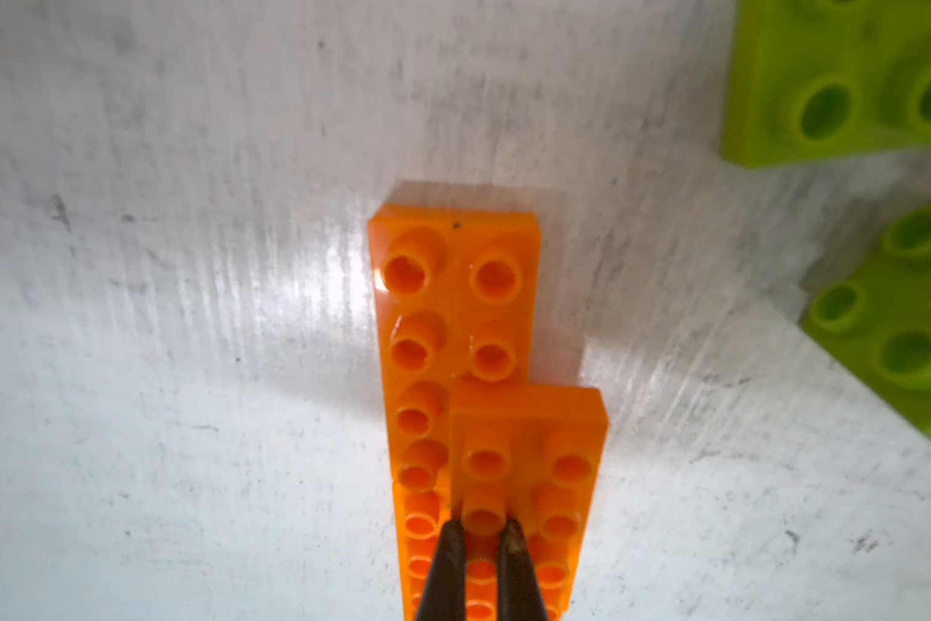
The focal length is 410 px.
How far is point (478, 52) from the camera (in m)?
0.073
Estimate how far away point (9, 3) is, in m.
0.071
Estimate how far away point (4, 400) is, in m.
0.108
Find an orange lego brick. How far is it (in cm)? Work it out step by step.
Location: (527, 433)
Endpoints: (451, 496), (589, 507)
Apparent size = sqrt((589 - 451)^2 + (507 - 496)^2) = 138 px
Real size ≈ 3.0 cm
Distance = focal length * real size / apparent size = 410 * 3.0 / 138 = 8.9 cm
